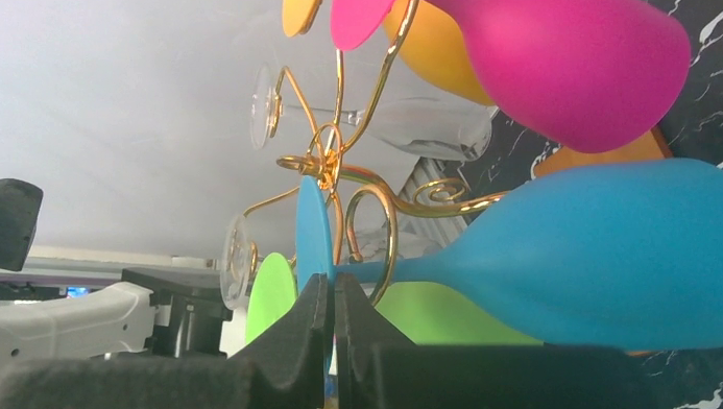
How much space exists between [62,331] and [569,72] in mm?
421

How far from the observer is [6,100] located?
1.590 ft

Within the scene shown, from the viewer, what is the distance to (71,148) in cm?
54.6

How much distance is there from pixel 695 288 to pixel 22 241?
25.9 cm

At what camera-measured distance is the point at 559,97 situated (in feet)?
0.762

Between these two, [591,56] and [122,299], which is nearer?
[591,56]

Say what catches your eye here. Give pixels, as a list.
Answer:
- blue wine glass [616,255]
- gold wire rack [370,192]

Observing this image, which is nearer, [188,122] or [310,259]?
[310,259]

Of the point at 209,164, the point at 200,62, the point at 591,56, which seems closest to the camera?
the point at 591,56

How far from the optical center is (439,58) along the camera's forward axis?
31.5cm

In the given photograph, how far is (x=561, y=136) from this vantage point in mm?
256

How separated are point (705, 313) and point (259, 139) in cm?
30.1

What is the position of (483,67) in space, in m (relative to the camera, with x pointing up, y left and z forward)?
(0.069, -0.061, 0.235)

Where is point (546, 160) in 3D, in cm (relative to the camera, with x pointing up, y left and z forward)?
(4.8, -20.2, 50.8)

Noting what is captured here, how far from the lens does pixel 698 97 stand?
1.304 ft

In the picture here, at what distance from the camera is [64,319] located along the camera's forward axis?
37.1 cm

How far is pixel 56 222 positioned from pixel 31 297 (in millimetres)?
112

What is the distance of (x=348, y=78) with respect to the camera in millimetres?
588
